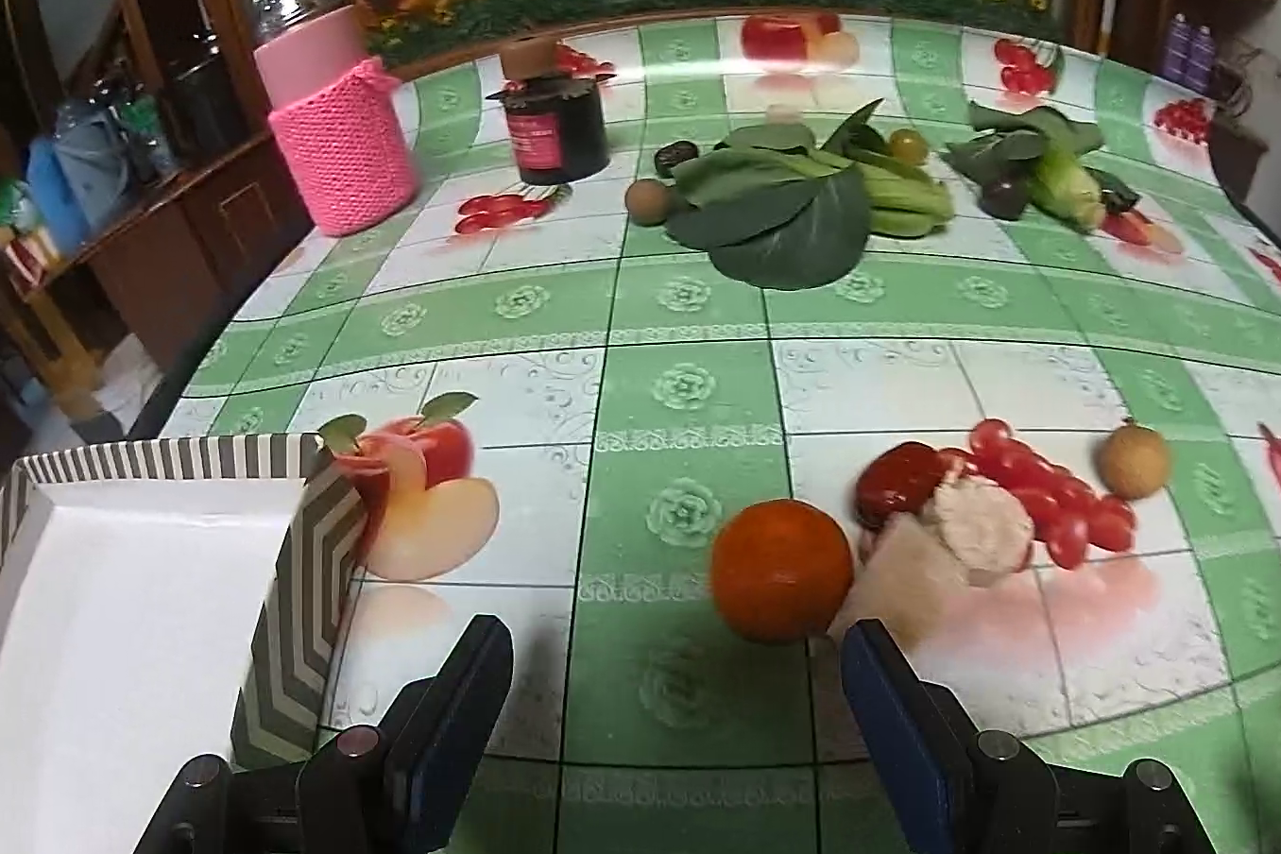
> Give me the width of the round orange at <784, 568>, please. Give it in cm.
I'd estimate 3.2cm.
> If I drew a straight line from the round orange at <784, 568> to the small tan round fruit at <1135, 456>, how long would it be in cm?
Around 12.0cm, point to point.
